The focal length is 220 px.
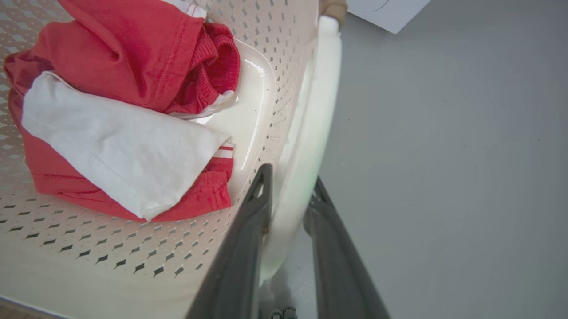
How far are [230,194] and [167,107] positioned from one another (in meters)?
0.109

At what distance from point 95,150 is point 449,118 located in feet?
1.878

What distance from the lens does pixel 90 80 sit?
0.595ft

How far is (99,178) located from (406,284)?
506 mm

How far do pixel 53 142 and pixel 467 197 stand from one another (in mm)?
633

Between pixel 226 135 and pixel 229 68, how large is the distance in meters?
0.073

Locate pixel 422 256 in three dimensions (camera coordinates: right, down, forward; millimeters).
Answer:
(273, 194, 419)

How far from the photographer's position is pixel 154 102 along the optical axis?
20.0 cm

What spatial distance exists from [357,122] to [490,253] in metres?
0.385

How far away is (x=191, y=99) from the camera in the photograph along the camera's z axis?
0.762 ft

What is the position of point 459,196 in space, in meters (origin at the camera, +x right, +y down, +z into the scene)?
(0.361, 0.080, 0.438)

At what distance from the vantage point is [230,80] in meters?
0.240

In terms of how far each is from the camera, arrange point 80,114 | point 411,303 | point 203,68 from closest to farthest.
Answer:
point 80,114
point 203,68
point 411,303

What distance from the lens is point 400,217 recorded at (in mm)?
425

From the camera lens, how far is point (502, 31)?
18.22 inches

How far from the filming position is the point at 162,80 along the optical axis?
0.198 metres

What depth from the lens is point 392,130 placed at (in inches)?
17.14

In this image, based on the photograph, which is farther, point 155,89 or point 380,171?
point 380,171

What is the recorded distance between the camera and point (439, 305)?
1.360 feet

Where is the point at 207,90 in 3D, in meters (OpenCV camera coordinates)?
(-0.077, -0.070, 0.227)

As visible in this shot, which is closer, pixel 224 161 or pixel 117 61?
pixel 117 61

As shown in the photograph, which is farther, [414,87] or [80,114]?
[414,87]

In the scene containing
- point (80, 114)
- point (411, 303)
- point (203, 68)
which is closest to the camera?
point (80, 114)
